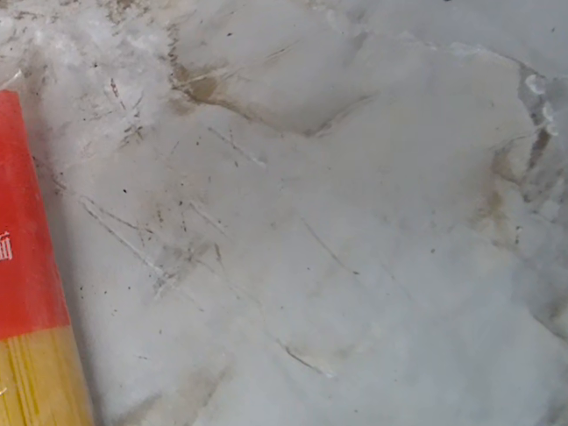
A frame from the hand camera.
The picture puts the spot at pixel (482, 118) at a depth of 28.5 cm.
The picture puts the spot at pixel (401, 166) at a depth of 27.9 cm.
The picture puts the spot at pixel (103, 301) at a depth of 25.9 cm.
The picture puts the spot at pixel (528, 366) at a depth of 26.7 cm.
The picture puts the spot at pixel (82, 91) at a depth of 27.7 cm.
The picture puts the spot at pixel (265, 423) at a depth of 25.5 cm.
